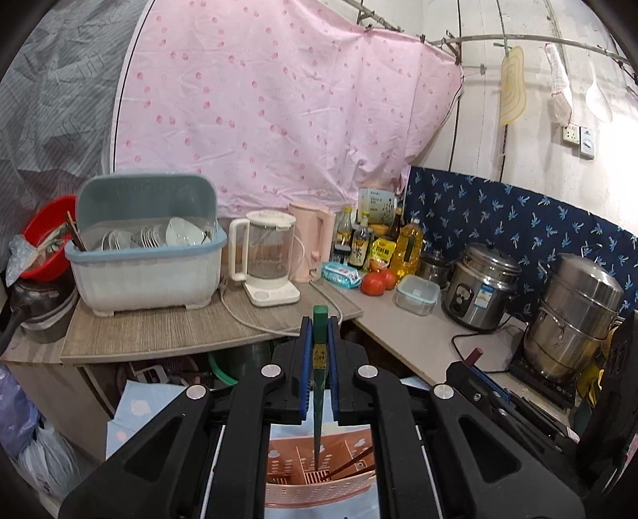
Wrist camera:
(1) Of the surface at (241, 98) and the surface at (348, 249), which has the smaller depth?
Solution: surface at (241, 98)
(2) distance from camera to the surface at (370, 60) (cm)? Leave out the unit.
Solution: 79.6
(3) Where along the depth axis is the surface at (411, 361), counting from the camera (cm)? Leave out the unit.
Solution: 54.5
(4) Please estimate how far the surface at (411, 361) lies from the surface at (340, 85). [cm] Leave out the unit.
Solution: 97.6
